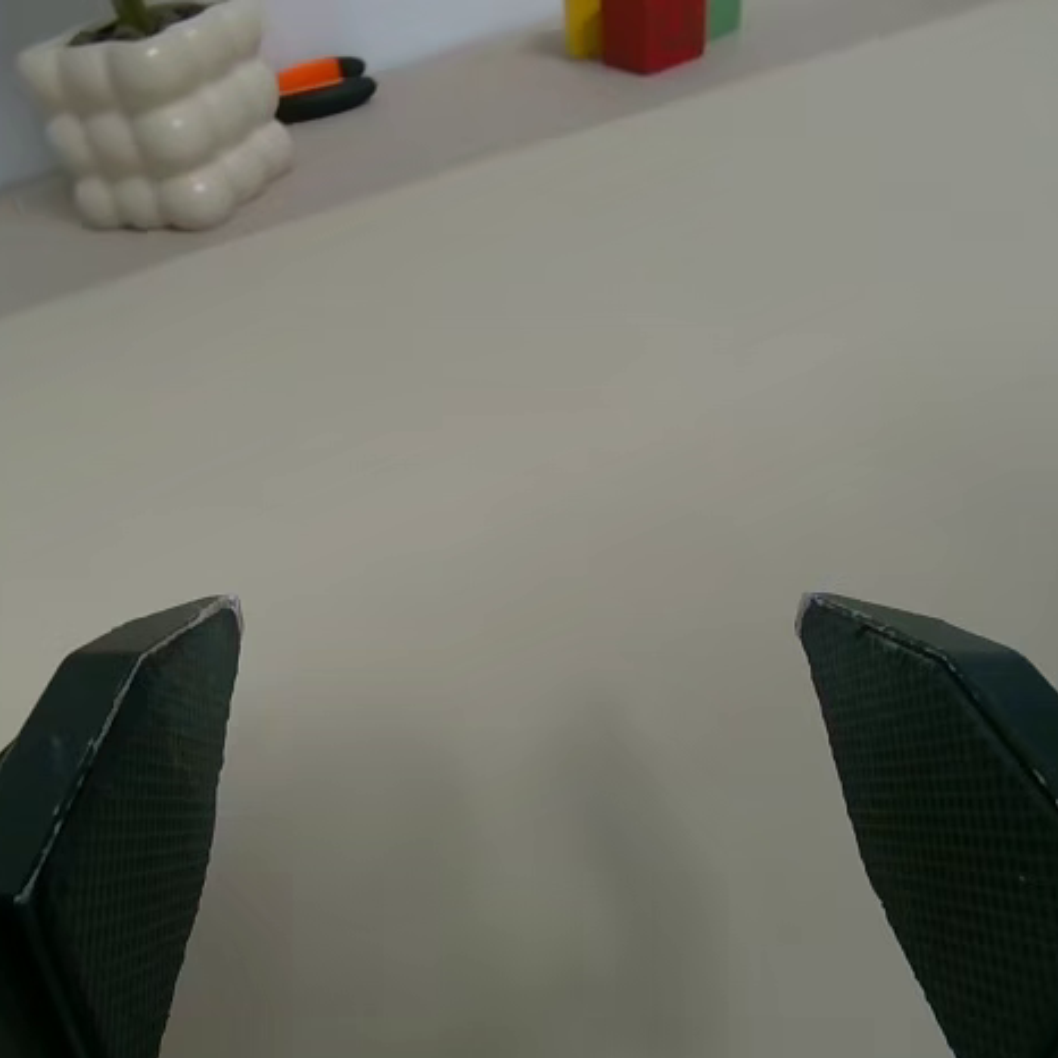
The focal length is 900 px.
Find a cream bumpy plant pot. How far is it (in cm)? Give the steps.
Pixel: (160, 135)
Edge pixels: (58, 156), (276, 86)
Size in pixels = √((276 − 58)² + (156 − 86)²) = 229 px
True size ≈ 10.7 cm
Depth = focal length × true size / size in pixels = 900 × 10.7 / 229 = 42.1 cm
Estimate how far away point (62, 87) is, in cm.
38.9
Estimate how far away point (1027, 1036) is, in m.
0.064
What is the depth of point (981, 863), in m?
0.069
